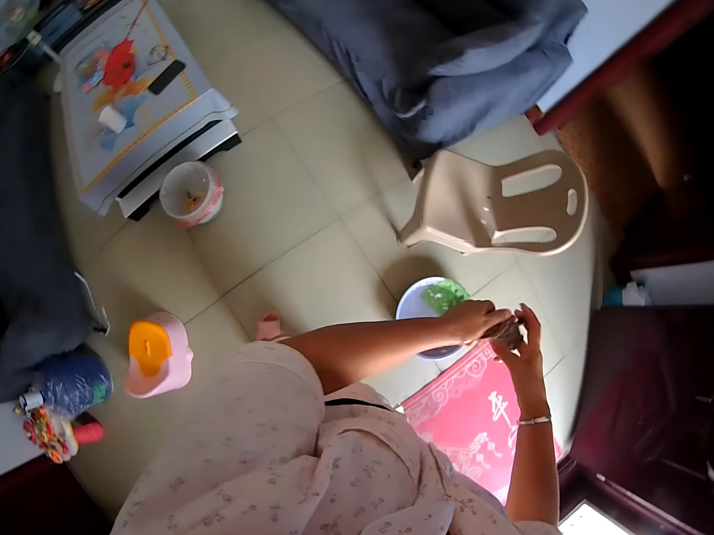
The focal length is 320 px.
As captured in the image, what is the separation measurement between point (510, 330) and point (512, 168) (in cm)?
77.1

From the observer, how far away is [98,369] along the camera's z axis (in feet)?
3.52

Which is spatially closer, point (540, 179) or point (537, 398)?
point (537, 398)

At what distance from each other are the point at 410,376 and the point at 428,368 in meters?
0.09

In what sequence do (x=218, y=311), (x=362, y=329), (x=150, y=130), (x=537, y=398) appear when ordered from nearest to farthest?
1. (x=362, y=329)
2. (x=537, y=398)
3. (x=150, y=130)
4. (x=218, y=311)

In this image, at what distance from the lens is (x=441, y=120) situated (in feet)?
3.10

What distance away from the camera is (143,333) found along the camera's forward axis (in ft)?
3.52

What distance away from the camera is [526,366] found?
1.344 ft

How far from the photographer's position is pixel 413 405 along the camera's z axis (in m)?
1.31

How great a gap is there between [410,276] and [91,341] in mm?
1624

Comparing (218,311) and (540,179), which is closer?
(540,179)

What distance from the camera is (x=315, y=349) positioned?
319 millimetres

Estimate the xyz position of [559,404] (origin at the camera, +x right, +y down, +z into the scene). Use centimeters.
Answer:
(115.7, 76.4, 139.9)

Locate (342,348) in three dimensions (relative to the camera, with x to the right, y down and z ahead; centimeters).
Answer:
(-1.6, 8.9, 33.6)

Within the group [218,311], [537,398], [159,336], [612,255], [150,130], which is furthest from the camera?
[612,255]

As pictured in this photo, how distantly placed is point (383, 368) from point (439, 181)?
0.85 metres

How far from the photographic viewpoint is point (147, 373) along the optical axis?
1.06m

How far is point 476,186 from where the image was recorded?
1075 mm

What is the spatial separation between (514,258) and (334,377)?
1318 mm

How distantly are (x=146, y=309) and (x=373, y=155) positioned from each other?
1364 millimetres

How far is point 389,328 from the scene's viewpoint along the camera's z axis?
37.3 centimetres

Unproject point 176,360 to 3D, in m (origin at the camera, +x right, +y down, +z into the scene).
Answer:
(-0.735, 0.377, 1.097)

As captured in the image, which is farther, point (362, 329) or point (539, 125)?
point (539, 125)
